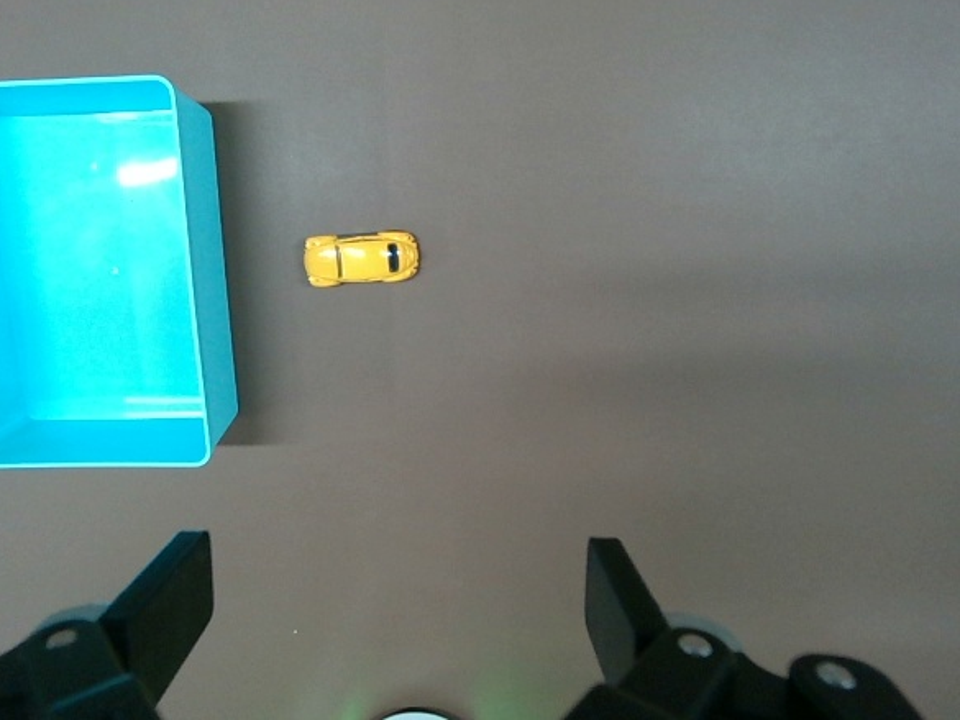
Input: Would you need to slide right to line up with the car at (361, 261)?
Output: No.
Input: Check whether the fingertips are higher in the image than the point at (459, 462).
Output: No.
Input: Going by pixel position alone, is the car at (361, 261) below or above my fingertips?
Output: Above.
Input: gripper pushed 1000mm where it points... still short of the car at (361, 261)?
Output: No.
